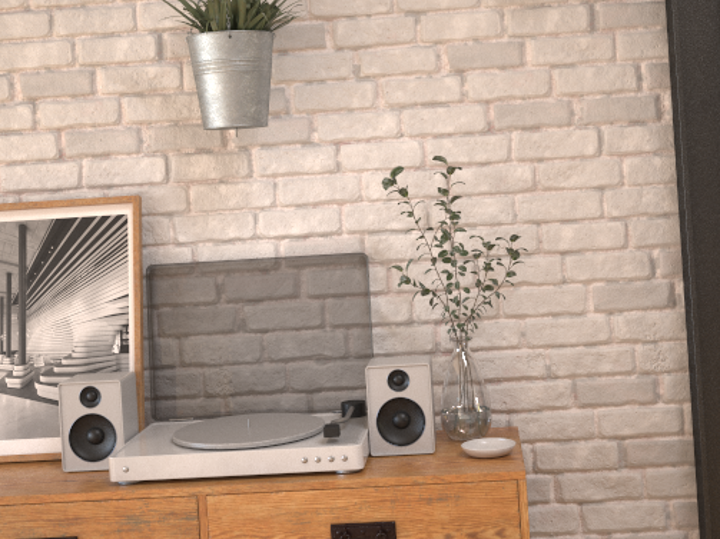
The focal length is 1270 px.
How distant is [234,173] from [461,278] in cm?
58

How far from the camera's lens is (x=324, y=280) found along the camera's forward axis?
9.61 ft

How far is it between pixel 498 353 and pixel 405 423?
0.35 m

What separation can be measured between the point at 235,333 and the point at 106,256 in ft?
1.12

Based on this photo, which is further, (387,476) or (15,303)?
(15,303)

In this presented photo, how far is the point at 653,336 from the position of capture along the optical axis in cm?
288

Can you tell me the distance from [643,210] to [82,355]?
4.30 feet

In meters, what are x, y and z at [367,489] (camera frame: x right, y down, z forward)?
(0.01, 0.42, 2.50)

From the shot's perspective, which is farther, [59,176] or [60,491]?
[59,176]

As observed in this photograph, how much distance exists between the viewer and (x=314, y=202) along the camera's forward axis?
293 cm

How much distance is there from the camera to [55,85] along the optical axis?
2.96 metres

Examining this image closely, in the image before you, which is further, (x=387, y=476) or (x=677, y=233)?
(x=677, y=233)

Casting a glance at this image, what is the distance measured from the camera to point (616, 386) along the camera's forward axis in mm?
2901

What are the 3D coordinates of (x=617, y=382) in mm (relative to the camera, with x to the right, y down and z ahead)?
(587, 256, 2899)

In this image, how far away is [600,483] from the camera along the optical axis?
2921 millimetres

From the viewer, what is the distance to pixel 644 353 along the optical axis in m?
2.89

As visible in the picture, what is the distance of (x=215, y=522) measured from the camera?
253cm

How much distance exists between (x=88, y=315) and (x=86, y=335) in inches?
1.8

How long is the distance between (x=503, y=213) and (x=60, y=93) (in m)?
1.07

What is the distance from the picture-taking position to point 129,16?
9.63ft

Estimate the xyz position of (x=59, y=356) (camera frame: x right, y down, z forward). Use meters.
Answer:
(-0.68, 0.19, 2.91)
